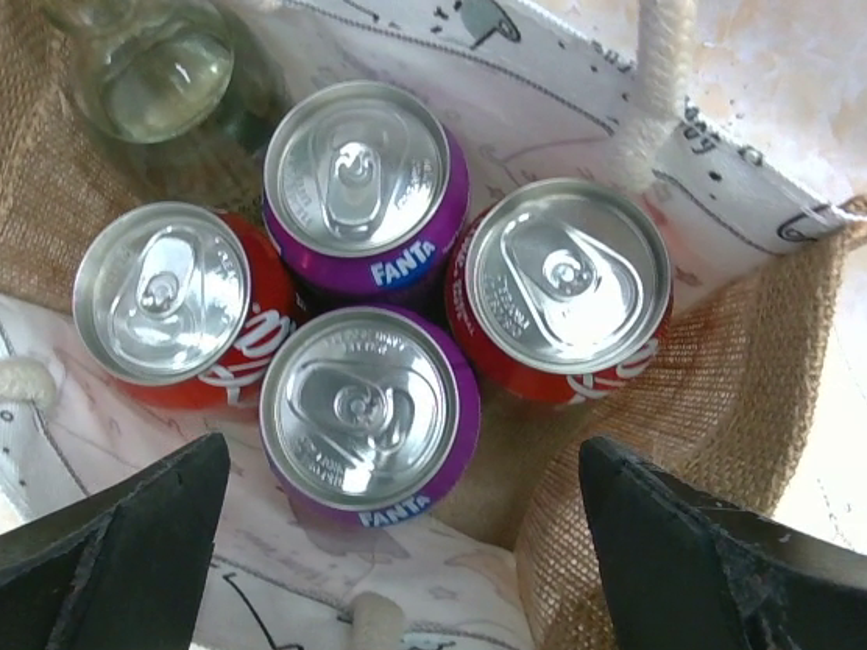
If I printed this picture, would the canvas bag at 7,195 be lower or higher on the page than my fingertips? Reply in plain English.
The canvas bag at 7,195 is higher in the picture.

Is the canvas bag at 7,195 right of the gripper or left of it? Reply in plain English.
To bring the tool in line with the canvas bag at 7,195, nudge it left.

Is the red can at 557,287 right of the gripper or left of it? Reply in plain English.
To bring the tool in line with the red can at 557,287, nudge it right.

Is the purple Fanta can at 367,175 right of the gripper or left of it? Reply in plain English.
To bring the tool in line with the purple Fanta can at 367,175, nudge it left.

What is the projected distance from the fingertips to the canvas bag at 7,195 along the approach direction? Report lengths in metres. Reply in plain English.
Looking down the gripper's axis, the fingertips are behind the canvas bag at 7,195 by 0.068 metres.

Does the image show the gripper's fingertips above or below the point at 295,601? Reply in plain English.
In the image, the gripper's fingertips are above the point at 295,601.

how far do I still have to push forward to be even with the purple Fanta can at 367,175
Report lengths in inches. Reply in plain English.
The forward distance from the fingertips along the gripper's pointing direction to the purple Fanta can at 367,175 is 2.9 inches.

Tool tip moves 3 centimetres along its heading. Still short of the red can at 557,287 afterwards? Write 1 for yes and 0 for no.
1

